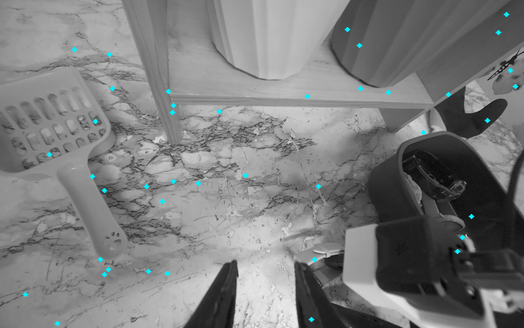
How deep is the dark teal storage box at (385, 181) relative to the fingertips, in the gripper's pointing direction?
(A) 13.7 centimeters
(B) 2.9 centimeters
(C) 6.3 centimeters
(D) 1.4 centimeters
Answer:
A
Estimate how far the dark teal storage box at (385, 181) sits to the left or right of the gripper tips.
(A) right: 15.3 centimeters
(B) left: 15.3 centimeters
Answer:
A
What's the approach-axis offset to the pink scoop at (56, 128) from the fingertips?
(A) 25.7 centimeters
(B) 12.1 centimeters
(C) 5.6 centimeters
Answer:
B
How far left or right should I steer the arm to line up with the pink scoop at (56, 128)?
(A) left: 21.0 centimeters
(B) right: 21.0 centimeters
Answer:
A
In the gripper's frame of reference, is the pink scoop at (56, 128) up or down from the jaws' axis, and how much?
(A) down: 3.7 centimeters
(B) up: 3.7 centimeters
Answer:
B
